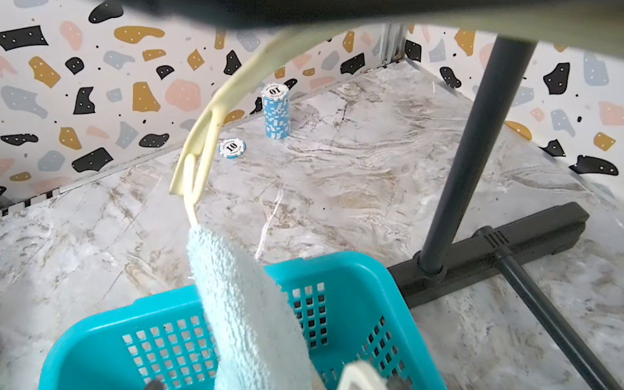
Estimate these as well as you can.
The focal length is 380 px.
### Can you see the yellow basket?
No.

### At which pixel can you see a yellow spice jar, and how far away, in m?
Not in frame.

